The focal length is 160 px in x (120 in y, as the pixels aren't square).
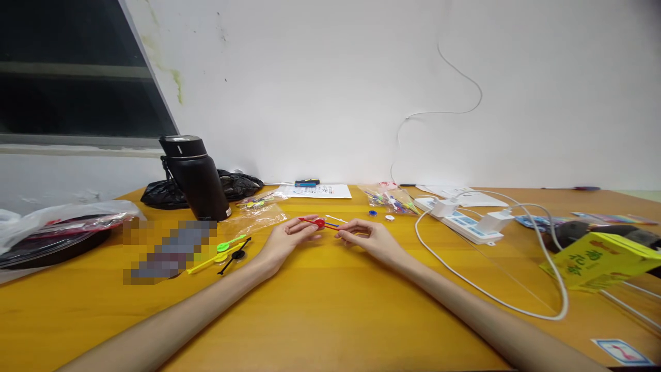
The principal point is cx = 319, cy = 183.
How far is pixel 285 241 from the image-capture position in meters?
0.29

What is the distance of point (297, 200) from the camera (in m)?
0.56

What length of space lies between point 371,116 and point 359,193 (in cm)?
35.8

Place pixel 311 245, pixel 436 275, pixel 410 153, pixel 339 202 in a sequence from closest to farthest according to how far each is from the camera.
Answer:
pixel 436 275 → pixel 311 245 → pixel 339 202 → pixel 410 153

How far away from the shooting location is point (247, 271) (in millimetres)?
240

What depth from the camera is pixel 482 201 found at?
0.59m

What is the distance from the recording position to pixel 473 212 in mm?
496

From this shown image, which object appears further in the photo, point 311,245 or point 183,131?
point 183,131

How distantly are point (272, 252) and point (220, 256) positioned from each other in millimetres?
120

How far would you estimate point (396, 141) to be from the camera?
0.60 m

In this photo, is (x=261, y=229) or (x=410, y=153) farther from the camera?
(x=410, y=153)

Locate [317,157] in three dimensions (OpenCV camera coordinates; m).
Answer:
(-0.007, -0.138, 0.646)

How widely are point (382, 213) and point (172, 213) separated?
60.5 cm

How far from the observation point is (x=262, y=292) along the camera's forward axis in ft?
0.85

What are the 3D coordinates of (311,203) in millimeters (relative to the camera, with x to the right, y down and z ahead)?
(-27, 86, 553)

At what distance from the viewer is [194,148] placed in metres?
0.34

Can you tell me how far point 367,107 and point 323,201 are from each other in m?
0.44

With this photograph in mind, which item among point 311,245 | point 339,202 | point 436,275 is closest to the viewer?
point 436,275

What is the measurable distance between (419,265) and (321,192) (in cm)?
40.5

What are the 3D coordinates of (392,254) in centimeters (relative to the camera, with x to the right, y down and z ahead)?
(12.2, 15.7, 27.3)

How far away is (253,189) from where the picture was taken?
56.4 cm

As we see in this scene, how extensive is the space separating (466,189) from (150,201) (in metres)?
1.13
